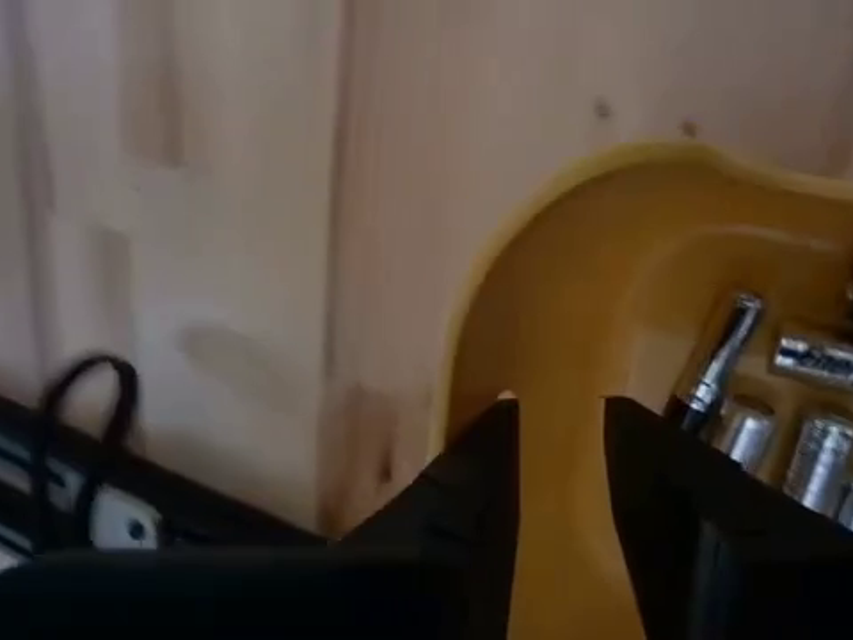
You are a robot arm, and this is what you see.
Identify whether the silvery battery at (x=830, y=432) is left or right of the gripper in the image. Right, I think.
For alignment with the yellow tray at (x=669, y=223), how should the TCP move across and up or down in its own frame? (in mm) Move 30 millimeters right and 31 millimeters up.
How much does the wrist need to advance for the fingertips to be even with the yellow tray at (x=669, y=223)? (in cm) About 4 centimeters.
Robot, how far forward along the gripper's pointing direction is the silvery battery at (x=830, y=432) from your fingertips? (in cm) 2 centimeters from the fingertips.
